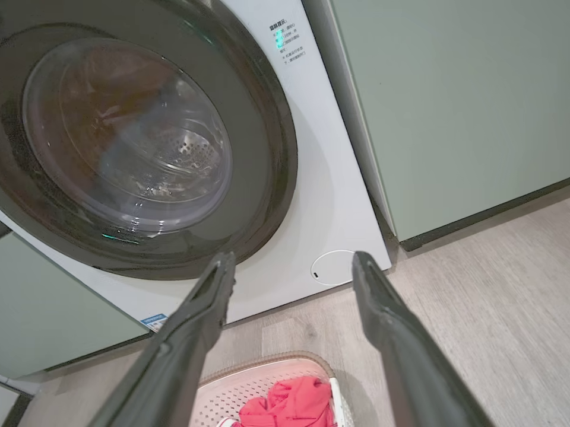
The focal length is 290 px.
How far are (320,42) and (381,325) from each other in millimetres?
427

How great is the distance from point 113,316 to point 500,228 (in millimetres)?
940

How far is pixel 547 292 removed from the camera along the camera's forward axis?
50.9cm

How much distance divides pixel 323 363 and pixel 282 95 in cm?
39.1

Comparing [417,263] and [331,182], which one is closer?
[331,182]

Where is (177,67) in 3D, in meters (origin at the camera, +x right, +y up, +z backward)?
(-0.144, 0.196, -0.392)

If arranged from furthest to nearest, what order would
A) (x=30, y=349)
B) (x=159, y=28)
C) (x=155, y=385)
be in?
1. (x=30, y=349)
2. (x=159, y=28)
3. (x=155, y=385)

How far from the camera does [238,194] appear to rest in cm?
49.6

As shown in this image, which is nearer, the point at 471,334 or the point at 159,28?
the point at 159,28

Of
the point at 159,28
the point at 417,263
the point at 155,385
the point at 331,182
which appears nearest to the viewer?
the point at 155,385

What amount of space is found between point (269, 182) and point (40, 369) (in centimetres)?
96.6

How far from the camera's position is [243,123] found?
1.382ft

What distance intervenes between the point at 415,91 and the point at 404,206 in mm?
220

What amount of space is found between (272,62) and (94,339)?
32.54 inches

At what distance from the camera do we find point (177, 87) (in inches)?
16.61

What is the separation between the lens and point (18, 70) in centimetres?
37.8

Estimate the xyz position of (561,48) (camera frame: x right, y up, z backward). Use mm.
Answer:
(430, 257, -426)

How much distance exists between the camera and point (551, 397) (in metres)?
0.401

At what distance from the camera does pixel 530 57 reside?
42.9 centimetres

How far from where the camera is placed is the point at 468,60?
426mm

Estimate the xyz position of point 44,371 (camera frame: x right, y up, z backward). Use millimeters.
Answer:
(-783, -517, -936)

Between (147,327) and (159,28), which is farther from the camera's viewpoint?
(147,327)

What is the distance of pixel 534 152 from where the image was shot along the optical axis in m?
0.527
